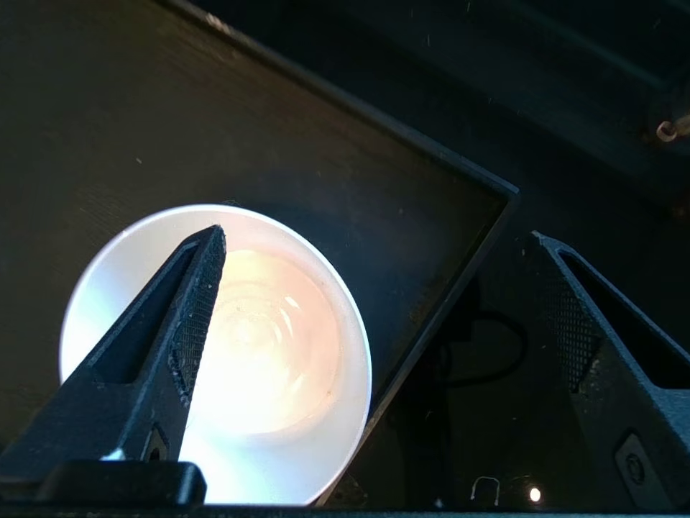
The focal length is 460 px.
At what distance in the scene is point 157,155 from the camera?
212 mm

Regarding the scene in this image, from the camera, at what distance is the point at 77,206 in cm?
22.0

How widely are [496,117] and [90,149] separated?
7.40 inches

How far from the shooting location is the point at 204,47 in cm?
20.8

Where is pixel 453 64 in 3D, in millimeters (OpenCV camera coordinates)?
(48, -85, 203)

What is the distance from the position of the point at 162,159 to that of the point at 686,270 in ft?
0.769

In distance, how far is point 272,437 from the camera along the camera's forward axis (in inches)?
7.95

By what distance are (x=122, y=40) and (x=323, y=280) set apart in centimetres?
15.2

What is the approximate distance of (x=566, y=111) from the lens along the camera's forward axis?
19.8cm

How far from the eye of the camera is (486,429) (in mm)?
206

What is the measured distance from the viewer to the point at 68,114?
0.720 ft

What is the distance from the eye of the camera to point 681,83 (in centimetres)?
19.1

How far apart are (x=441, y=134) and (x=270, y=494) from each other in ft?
0.540

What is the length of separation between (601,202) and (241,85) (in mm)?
164

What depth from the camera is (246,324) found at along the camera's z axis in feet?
0.688

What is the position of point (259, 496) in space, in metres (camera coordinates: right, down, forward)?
(-0.033, 0.092, 0.177)

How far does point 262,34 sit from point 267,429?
18.1cm

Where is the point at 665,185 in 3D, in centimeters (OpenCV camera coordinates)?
(13.5, -3.1, 19.5)
